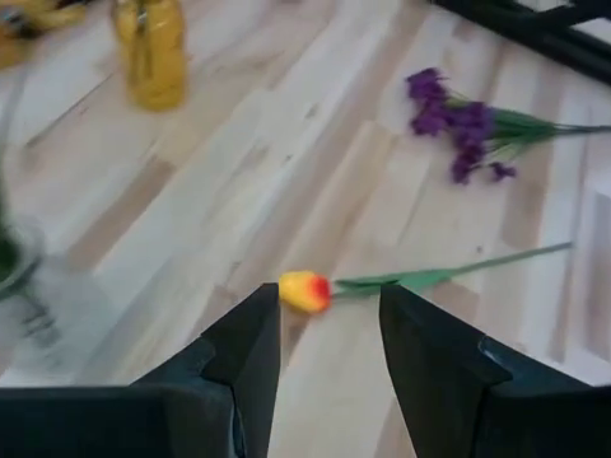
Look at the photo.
Camera-to-spot at pixel (285,258) range? Answer: ~374 millimetres
How far does the spot at pixel (513,140) lie from the point of view of this shot? Answer: ~518 millimetres
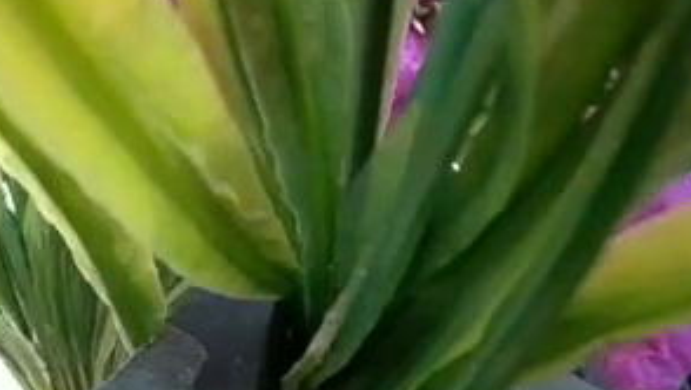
Camera-to-spot at pixel (424,261) range? Answer: ~82 millimetres
How far does the spot at pixel (332,348) lie from the point of view of this shot? Answer: ~84 millimetres
